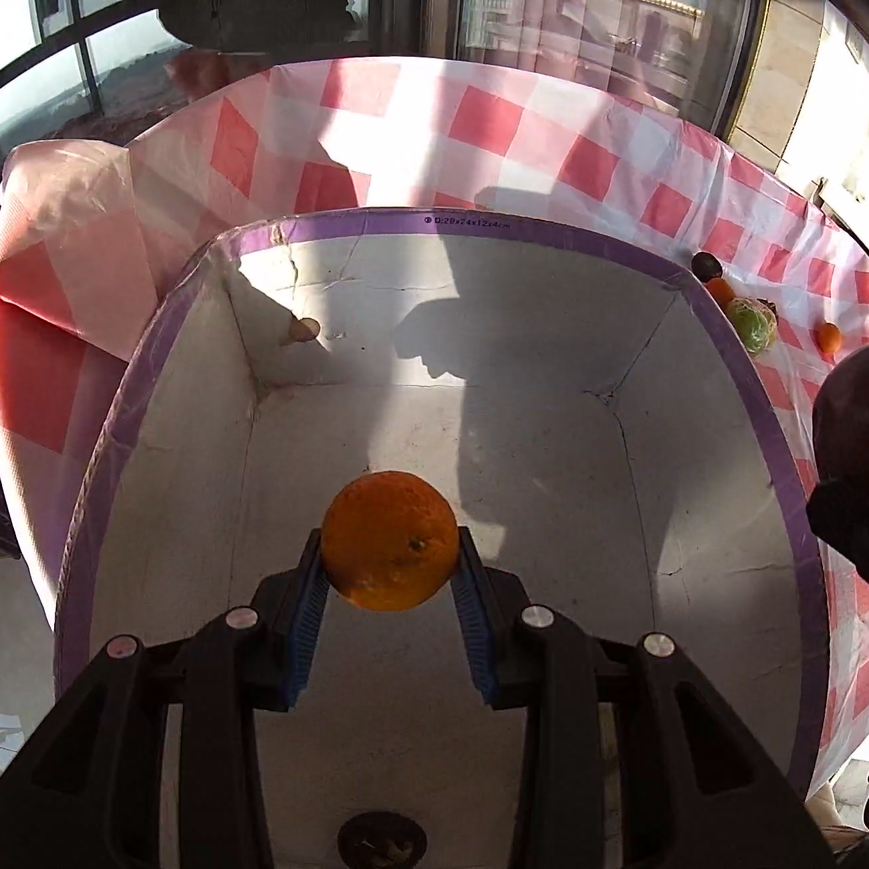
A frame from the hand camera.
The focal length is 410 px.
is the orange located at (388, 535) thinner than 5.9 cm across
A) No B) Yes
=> B)
